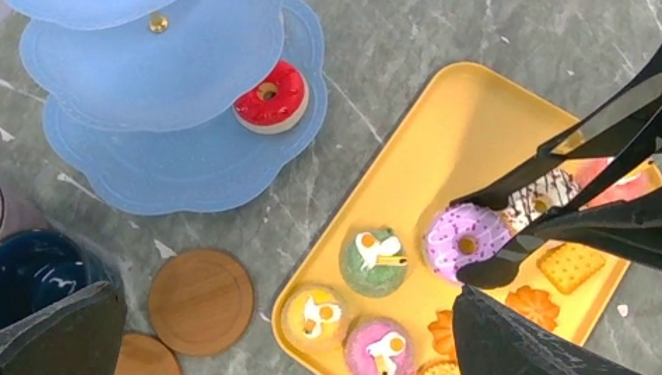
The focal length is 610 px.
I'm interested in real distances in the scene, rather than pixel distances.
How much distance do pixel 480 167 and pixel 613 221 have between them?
20.7 cm

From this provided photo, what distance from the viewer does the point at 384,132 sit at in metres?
0.553

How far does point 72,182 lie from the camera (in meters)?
0.543

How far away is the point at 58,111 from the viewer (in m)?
0.552

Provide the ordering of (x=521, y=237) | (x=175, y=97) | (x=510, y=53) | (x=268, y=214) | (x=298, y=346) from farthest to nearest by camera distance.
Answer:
1. (x=510, y=53)
2. (x=268, y=214)
3. (x=298, y=346)
4. (x=175, y=97)
5. (x=521, y=237)

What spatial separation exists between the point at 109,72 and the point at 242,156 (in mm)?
134

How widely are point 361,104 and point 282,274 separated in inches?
6.83

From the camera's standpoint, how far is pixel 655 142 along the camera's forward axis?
0.347 meters

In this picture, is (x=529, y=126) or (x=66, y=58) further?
(x=529, y=126)

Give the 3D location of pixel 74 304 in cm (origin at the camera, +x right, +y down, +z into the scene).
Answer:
(-5.2, 2.4, 12.0)

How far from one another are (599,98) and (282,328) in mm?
351

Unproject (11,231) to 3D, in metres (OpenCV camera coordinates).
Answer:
(-0.245, 0.034, 0.451)

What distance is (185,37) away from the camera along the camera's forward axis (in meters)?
0.470

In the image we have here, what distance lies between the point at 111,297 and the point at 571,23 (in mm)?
557

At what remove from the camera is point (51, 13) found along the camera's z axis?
1.165 feet

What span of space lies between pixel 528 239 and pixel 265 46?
233mm

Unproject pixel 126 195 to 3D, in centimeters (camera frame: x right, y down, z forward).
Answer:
(-17.8, 0.7, 52.0)

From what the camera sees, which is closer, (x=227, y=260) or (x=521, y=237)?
(x=521, y=237)

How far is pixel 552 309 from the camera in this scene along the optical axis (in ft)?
1.608

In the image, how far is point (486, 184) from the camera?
1.742ft

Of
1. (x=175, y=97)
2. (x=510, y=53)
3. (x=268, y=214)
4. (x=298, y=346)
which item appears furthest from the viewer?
(x=510, y=53)

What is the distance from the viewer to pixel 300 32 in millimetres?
570
